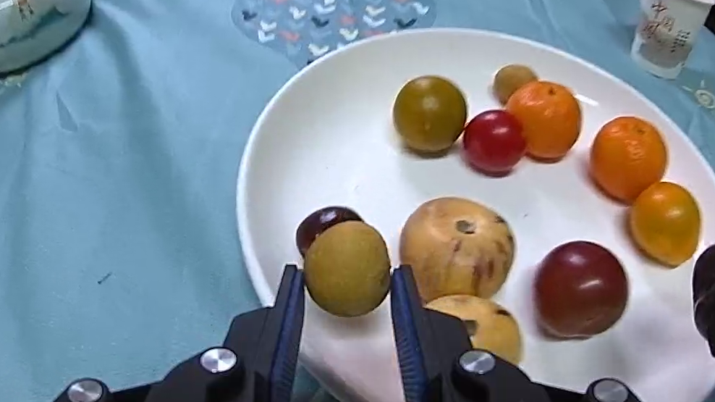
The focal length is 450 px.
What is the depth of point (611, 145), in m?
0.203
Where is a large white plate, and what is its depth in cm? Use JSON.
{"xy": [316, 138], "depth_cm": 22.6}
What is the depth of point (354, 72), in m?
0.251
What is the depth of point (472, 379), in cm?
7.1
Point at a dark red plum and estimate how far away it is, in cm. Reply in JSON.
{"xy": [580, 287], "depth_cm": 14.3}
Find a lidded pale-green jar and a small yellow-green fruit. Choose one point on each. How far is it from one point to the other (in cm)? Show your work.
Lidded pale-green jar: pixel (22, 7), depth: about 27.1 cm
Small yellow-green fruit: pixel (346, 265), depth: about 11.3 cm
Gap in the image plane: about 29.8 cm
Depth gap = 27.1 - 11.3 = 15.8 cm
Distance = sqrt(gap in the image plane^2 + depth gap^2) = sqrt(29.8^2 + 15.8^2) = 33.7 cm
